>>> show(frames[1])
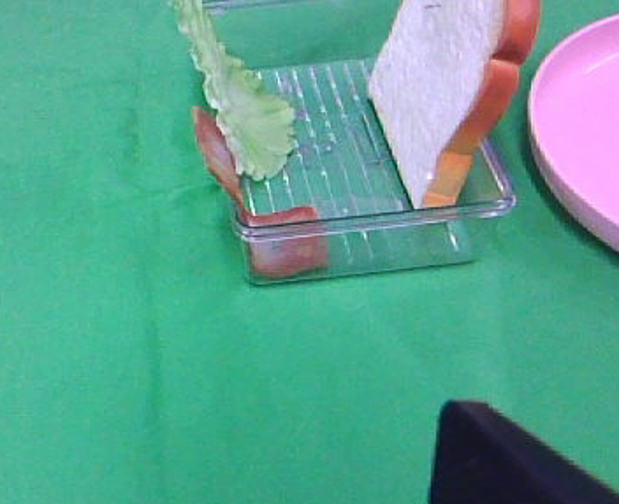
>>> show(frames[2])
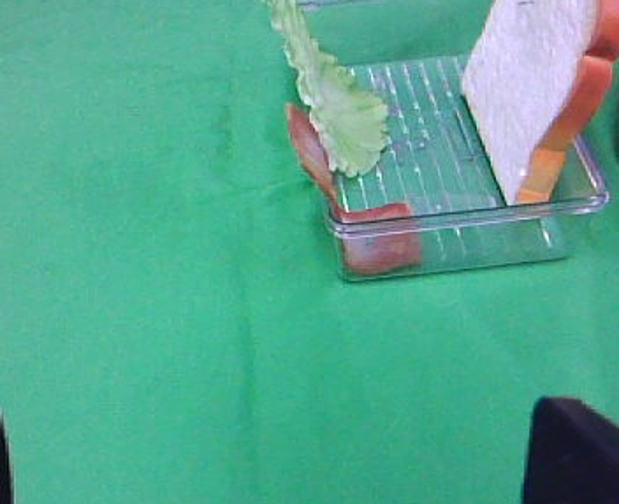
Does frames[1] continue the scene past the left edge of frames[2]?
no
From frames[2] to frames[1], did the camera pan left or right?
right
